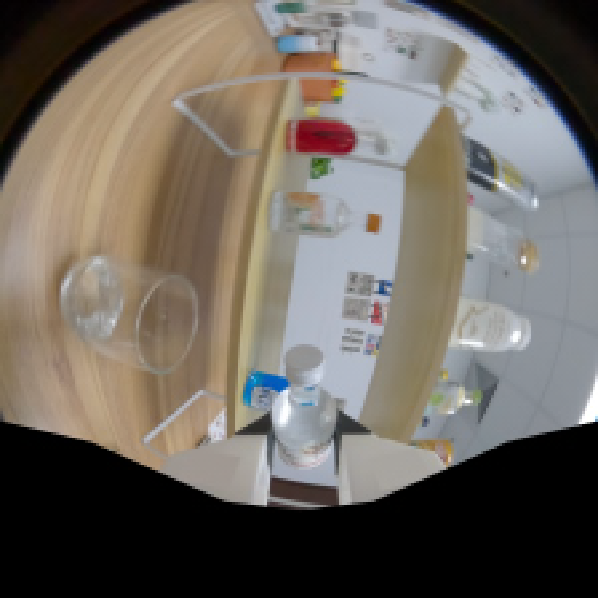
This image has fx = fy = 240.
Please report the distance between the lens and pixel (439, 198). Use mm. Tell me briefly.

The distance from the camera to pixel (439, 198) is 183mm.

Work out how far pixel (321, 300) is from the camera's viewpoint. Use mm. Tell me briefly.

Pixel (321, 300) has a depth from the camera of 2026mm.

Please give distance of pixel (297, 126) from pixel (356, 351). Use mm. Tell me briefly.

Pixel (297, 126) and pixel (356, 351) sit about 2016mm from each other.

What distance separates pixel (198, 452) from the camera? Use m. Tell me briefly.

Pixel (198, 452) sits 0.072m from the camera.

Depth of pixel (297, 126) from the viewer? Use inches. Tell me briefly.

The camera is separated from pixel (297, 126) by 7.0in.

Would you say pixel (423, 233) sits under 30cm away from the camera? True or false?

True

